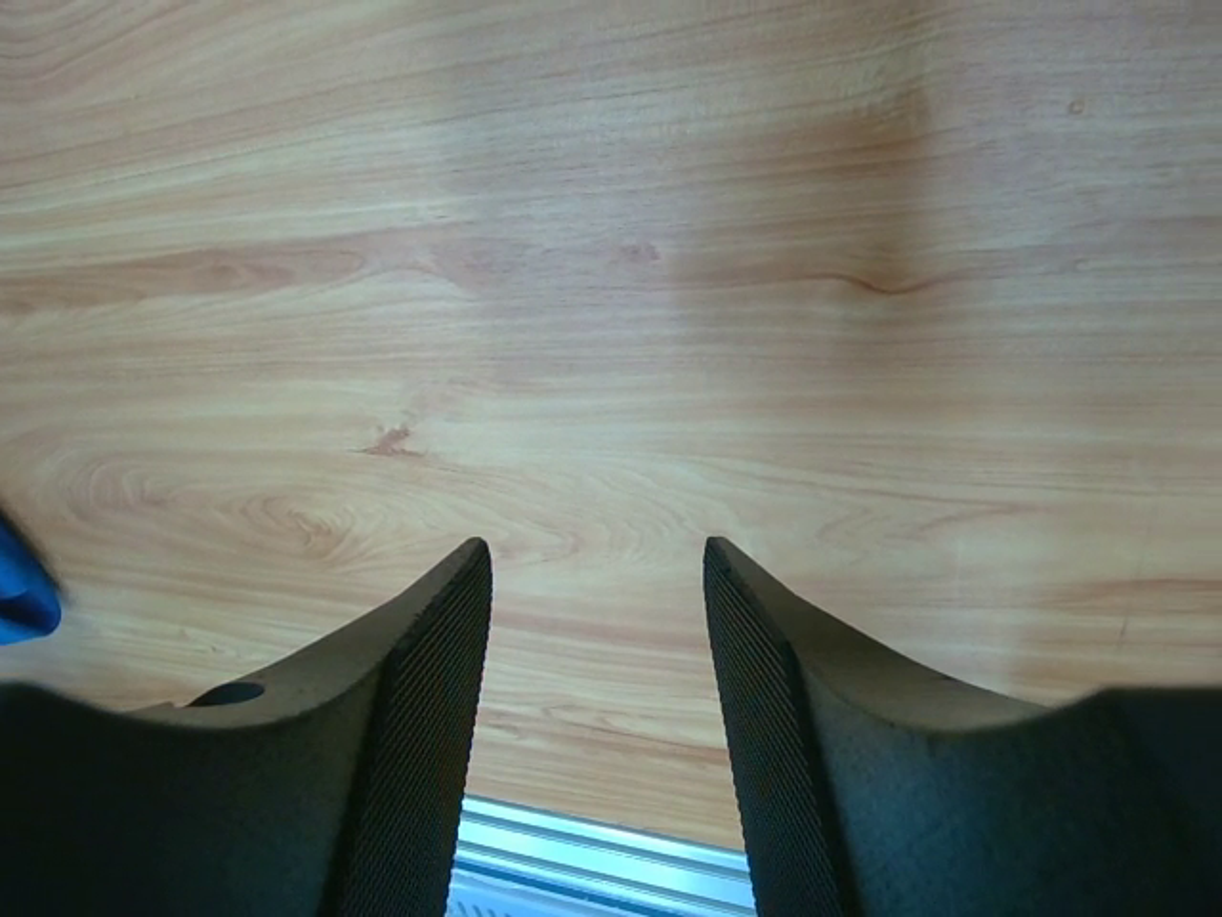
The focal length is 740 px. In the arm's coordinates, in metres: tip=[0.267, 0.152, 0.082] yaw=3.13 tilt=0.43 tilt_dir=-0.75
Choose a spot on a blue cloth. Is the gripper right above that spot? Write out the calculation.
Blue cloth: at (31, 612)
Spot straight below the gripper: (678, 400)
Error right in the picture ≈ -0.333 m
Error up in the picture ≈ -0.177 m
Picture right, in the arm's axes = (cos(yaw), sin(yaw)) = (cos(3.13), sin(3.13)) = (-1.000, 0.012)
Picture up, in the arm's axes = (-sin(yaw), cos(yaw)) = (-0.012, -1.000)
Move = error right × picture right + error up × picture up = -0.333 × (-1.000, 0.012) + (-0.177) × (-0.012, -1.000) = (0.335, 0.173) m
New position = tip + move = (0.267, 0.152) + (0.335, 0.173) = (0.602, 0.325) m
Distance to move = √(0.335² + 0.173²) = 0.377 m
Lined up (within 0.02 m)? 0.377 ≥ 0.02, so no
